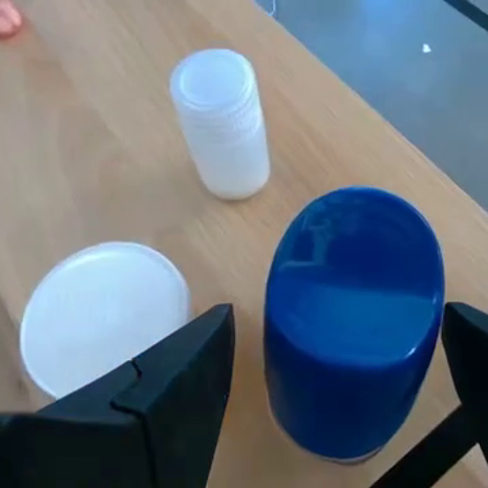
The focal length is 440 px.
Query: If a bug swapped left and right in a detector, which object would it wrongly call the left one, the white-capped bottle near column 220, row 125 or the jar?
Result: the jar
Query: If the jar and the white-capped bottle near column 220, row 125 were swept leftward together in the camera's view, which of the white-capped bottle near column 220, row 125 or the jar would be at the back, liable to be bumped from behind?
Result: the jar
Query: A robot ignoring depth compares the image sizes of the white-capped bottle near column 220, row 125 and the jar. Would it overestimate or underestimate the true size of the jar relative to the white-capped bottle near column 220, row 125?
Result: overestimate
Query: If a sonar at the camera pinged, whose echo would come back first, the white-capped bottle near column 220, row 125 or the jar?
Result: the jar
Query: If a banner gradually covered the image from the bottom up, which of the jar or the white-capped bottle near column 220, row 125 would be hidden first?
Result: the jar
